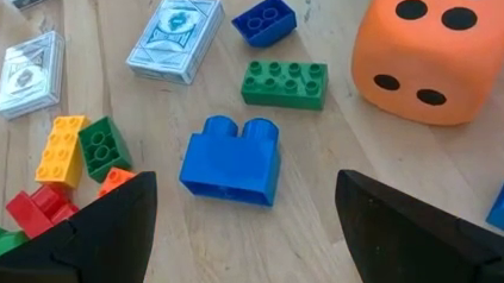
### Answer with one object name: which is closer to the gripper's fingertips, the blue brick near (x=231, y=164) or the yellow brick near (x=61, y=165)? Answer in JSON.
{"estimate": "blue brick"}

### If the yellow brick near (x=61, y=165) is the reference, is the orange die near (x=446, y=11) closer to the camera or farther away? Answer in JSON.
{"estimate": "closer"}

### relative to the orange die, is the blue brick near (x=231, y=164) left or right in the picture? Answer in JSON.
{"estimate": "left"}

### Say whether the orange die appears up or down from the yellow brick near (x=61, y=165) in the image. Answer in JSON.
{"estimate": "up"}

